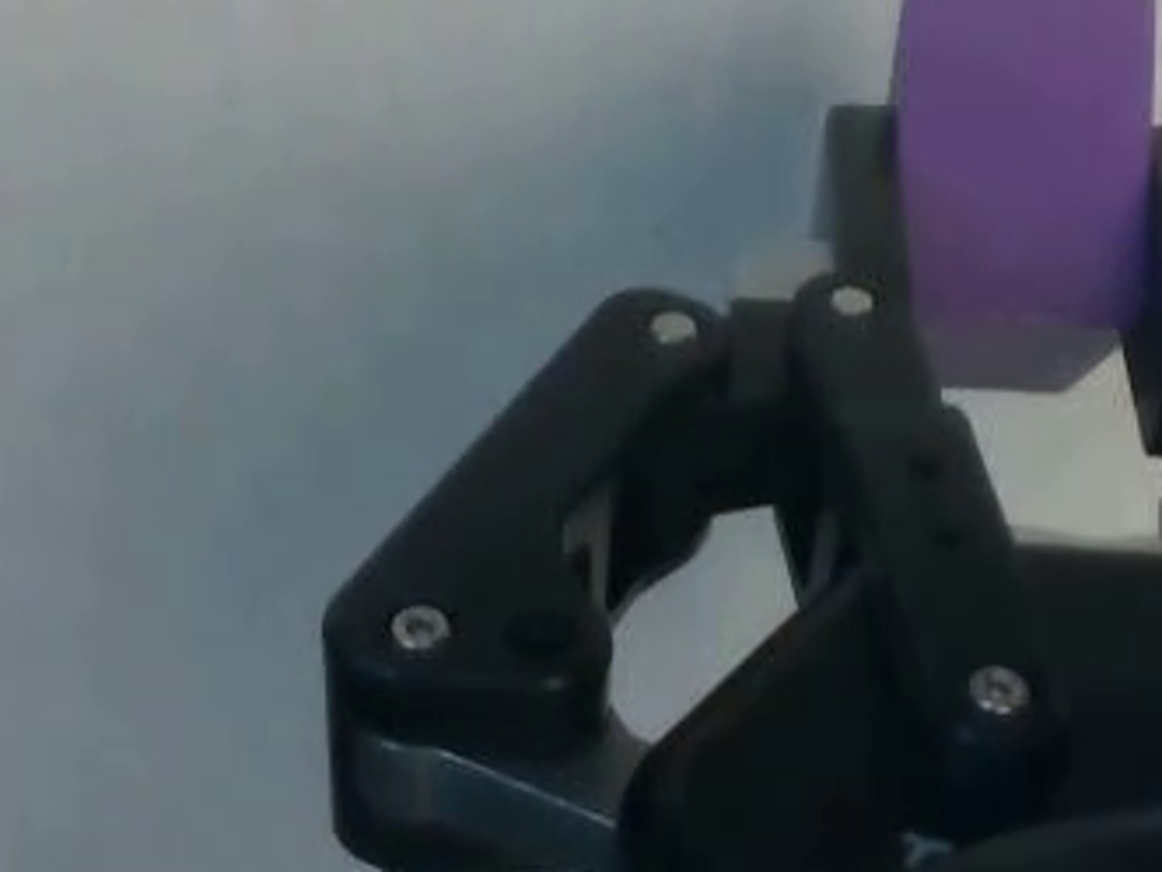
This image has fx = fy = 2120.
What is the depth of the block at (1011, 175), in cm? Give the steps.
Real span: about 2.4 cm
Edge pixels: (897, 175), (1149, 175)
Span in pixels = 1149 - 897 = 252 px
Distance from the camera = focal length * real span / span in pixels = 2120 * 2.4 / 252 = 20.2 cm
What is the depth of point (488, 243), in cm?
33.7
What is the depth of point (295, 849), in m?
0.41
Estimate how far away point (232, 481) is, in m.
0.36
